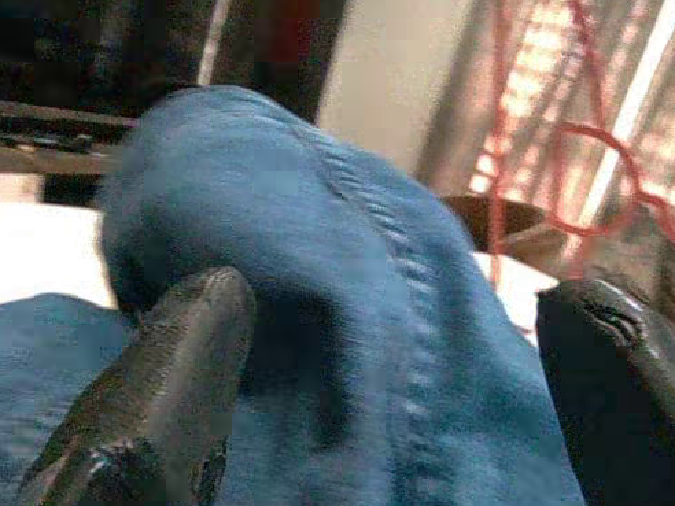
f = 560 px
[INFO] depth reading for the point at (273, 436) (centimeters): 11.4
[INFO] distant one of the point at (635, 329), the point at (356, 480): point at (356, 480)
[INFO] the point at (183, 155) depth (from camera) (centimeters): 17.9
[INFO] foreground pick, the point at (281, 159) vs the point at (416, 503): point at (416, 503)
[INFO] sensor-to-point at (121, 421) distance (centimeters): 6.1
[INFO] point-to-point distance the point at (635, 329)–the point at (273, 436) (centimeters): 7.2
